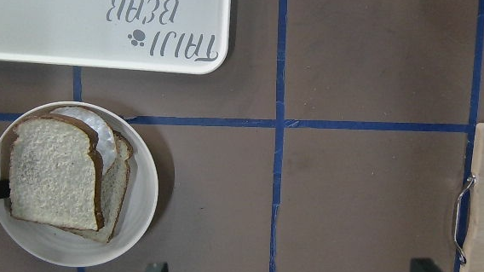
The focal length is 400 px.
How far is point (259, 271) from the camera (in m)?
0.51
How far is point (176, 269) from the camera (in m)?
0.51
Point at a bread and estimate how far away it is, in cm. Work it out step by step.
Location: (55, 162)
Endpoints: (9, 172), (101, 172)
Size in the image = 101 - 9 = 92 px
True size ~ 10.8 cm
Depth = focal length * true size / size in the image = 400 * 10.8 / 92 = 47.0 cm
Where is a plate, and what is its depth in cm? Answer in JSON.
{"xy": [60, 247], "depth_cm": 48.7}
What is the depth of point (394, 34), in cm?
47.3
